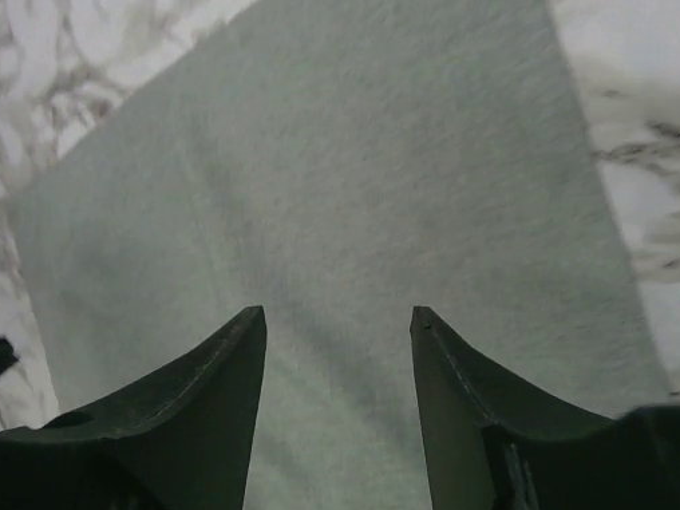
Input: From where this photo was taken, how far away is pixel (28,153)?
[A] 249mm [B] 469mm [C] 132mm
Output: B
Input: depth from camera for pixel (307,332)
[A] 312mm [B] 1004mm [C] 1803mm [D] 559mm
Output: A
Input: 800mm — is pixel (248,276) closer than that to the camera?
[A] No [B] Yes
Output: B
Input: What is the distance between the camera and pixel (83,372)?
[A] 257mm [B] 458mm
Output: B
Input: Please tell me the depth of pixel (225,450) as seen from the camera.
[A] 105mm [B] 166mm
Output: A
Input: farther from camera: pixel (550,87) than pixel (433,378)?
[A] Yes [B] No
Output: A
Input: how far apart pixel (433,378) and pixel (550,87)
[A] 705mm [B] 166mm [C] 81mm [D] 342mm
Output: B
